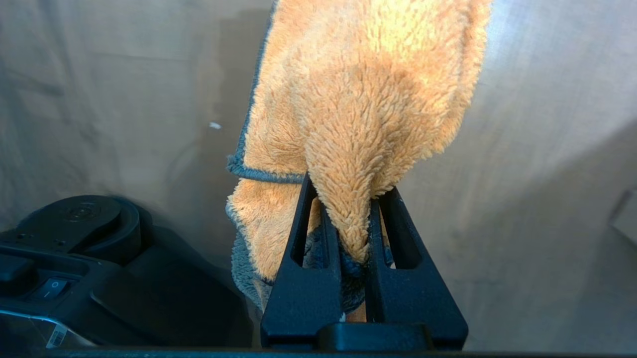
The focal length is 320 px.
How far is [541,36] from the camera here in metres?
0.360

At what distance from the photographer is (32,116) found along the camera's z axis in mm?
458

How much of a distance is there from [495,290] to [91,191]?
664 millimetres

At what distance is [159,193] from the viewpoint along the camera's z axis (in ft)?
1.620

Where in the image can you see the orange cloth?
(368,89)

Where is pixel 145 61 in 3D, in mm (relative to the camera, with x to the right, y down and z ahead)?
(-223, -157, 411)

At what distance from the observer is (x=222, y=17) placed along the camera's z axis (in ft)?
1.231

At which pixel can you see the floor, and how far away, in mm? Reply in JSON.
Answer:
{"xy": [522, 174], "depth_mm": 429}

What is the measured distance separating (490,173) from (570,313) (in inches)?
12.08

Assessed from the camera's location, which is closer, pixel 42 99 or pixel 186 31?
pixel 186 31

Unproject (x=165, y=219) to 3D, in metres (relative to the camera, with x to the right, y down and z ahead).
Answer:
(-0.244, 0.058, 0.512)

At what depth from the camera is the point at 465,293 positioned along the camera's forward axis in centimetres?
52.0

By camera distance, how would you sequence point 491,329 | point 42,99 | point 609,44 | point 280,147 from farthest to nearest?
point 491,329 → point 42,99 → point 609,44 → point 280,147

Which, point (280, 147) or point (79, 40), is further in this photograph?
point (79, 40)

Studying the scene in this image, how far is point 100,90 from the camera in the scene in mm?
433

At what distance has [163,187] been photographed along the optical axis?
1.609ft

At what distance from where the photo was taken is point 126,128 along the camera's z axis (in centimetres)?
45.4

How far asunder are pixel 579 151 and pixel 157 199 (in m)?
0.602

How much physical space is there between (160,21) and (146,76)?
0.074 meters
